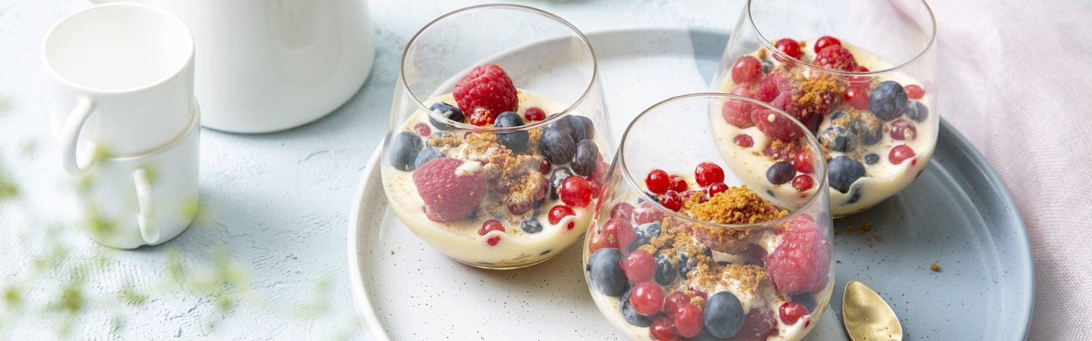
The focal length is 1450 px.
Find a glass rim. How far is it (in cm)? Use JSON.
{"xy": [752, 225], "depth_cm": 49.6}
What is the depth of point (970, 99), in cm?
71.9
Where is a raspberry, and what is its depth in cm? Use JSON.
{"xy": [449, 189], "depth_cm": 53.8}
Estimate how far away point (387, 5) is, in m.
0.780
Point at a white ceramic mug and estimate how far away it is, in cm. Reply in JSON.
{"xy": [143, 192], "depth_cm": 59.2}
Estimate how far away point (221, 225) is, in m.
0.645
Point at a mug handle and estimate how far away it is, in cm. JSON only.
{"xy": [74, 139], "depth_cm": 55.0}
